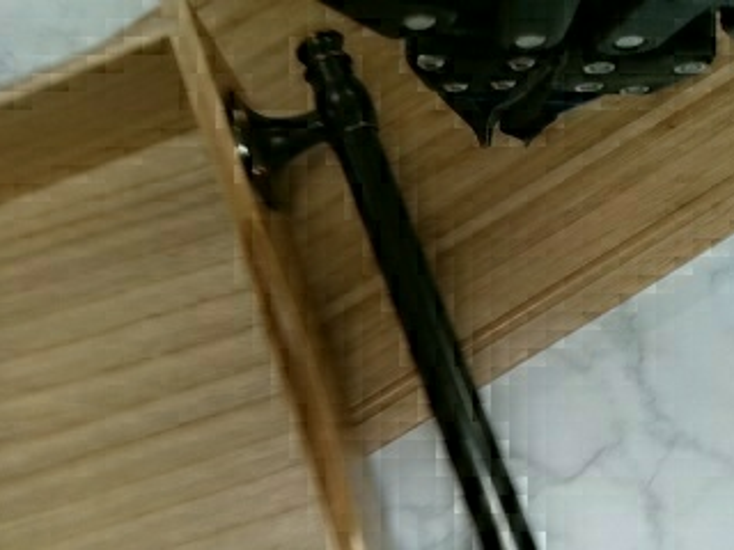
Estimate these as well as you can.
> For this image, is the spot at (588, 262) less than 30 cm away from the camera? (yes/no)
No
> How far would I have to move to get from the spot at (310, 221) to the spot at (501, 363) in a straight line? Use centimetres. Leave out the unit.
12.7
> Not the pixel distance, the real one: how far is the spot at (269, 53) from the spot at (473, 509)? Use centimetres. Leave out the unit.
27.9
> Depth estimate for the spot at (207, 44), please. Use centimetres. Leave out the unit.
33.1
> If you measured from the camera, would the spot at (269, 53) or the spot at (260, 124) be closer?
spot at (260, 124)
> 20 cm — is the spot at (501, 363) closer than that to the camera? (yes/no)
No
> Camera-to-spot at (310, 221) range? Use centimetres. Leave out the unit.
38.7
